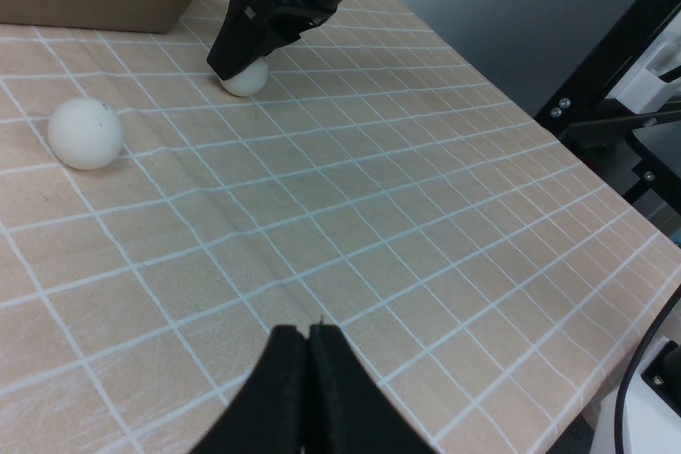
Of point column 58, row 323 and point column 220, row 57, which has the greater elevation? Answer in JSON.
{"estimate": "point column 220, row 57"}
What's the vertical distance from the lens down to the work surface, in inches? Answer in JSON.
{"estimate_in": 9.1}
